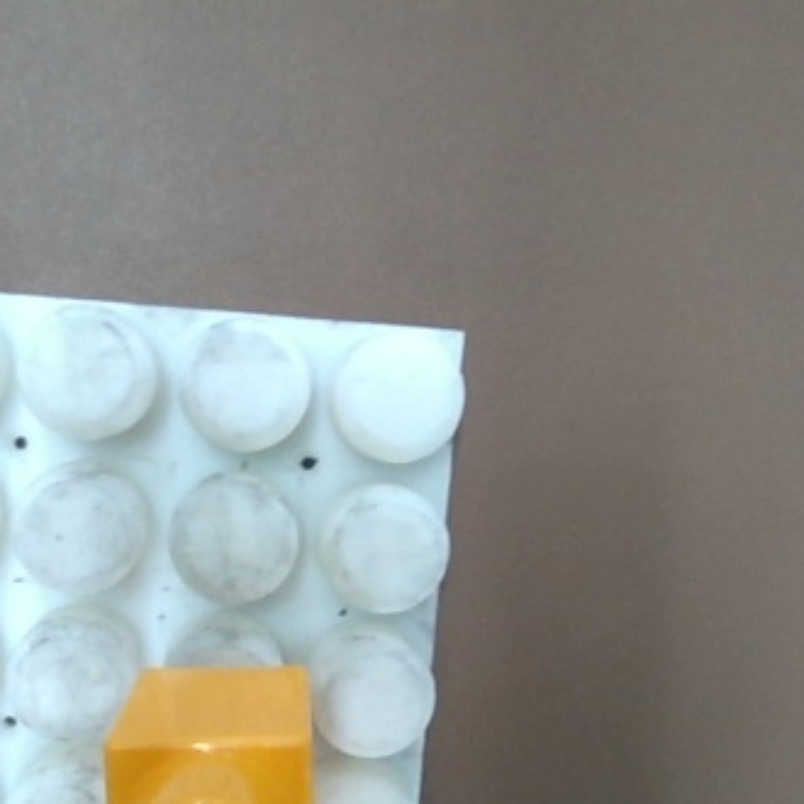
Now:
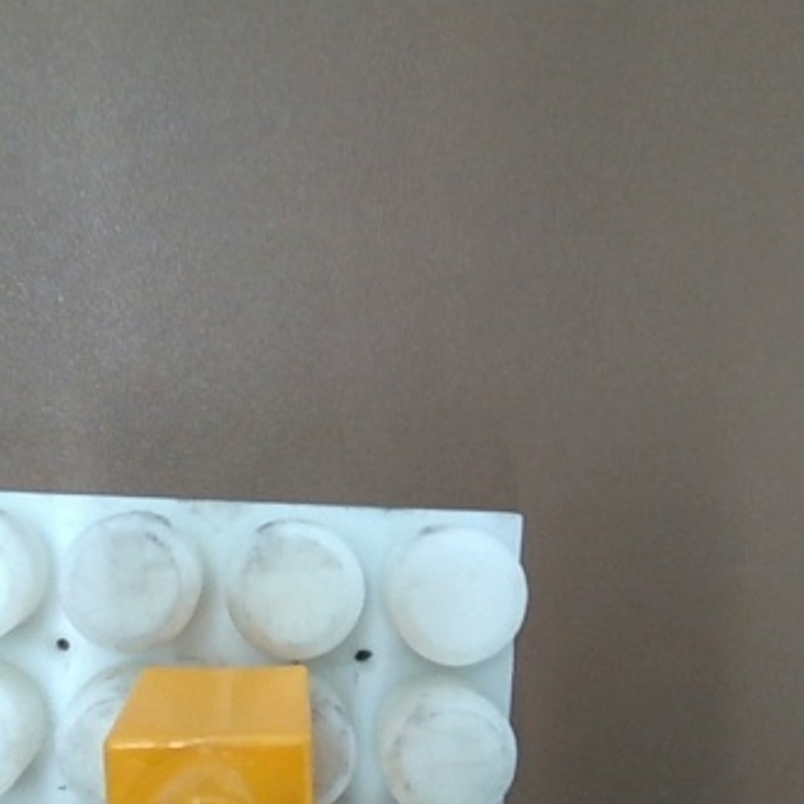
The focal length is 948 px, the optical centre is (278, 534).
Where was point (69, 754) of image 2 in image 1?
[25, 534]
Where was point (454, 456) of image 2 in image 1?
[401, 274]
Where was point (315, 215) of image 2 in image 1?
[274, 30]
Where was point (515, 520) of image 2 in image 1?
[457, 336]
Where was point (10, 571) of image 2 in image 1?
out of view
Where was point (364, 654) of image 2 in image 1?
[309, 461]
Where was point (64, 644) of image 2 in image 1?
[22, 442]
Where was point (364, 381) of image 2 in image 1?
[317, 196]
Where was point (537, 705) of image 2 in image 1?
[471, 517]
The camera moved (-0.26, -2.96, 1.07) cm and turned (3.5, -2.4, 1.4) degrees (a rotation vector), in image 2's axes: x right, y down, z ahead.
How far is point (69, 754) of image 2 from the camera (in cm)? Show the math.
Match in image 1: (25, 534)
Lens distortion: small
Without the rotation = (25, 534) rotated by (-3.5, 2.4, -1.4) degrees = (67, 597)
Shift in y = 597 − 754 = -157 px
Pixels from centre = 597 − 534 = 63 px
Depth = (focal length × move down − pixels from centre × move ahead) ÷ shift = (948 × (-2.96) − 63 × 1.07) ÷ (-157) = (-2806.08 − 67.41) ÷ (-157) = -2873.49 ÷ (-157) = 18.3 cm
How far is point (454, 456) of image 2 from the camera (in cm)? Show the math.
Match in image 1: (401, 274)
Lens distortion: small
Without the rotation = (401, 274) rotated by (-3.5, 2.4, -1.4) degrees = (434, 331)
Shift in y = 331 − 456 = -125 px
Pixels from centre = 331 − 534 = -203 px
Depth = (focal length × move down − pixels from centre × move ahead) ÷ shift = (948 × (-2.96) − (-203) × 1.07) ÷ (-125) = (-2806.08 − (-217.21)) ÷ (-125) = -2588.87 ÷ (-125) = 20.7 cm
